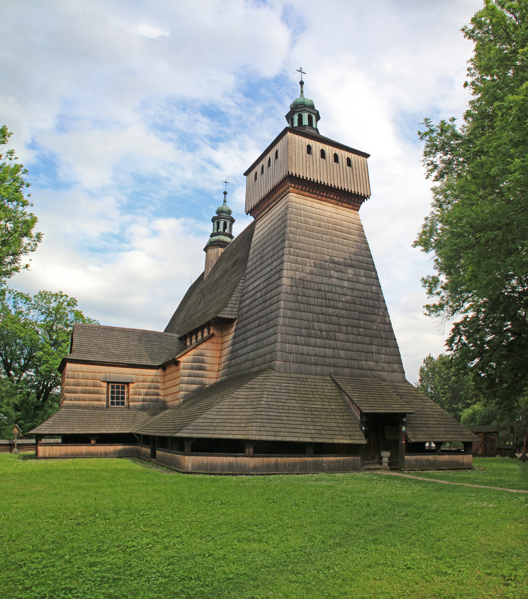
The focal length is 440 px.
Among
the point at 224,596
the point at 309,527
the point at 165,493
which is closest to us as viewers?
the point at 224,596

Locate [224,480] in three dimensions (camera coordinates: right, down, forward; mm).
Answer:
(-1158, 5253, 12734)

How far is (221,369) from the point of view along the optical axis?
22844 millimetres

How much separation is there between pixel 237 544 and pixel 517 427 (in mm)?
32869

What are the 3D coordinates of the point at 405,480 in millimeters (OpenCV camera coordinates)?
(4415, 5657, 13758)

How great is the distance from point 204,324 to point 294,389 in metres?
8.78

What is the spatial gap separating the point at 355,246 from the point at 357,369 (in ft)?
22.3

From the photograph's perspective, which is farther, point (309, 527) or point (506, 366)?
point (506, 366)

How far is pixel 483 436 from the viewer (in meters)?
31.9

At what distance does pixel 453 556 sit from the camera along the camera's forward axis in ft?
20.4

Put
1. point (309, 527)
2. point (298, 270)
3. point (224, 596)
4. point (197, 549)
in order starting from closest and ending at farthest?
point (224, 596)
point (197, 549)
point (309, 527)
point (298, 270)

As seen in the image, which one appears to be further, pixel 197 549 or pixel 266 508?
pixel 266 508

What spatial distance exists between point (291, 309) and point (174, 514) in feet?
38.3

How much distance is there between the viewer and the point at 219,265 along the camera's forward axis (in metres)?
33.8

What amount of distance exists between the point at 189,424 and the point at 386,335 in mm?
10049

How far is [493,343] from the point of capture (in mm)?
20891

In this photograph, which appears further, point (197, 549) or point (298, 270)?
point (298, 270)

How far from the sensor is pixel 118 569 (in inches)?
219

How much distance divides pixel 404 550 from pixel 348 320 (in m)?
13.9

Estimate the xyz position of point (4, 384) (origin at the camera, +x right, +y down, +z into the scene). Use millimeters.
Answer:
(-23322, 7616, 39531)

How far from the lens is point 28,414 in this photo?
135ft

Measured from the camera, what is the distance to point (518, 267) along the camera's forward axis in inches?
592

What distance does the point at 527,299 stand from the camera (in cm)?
1950
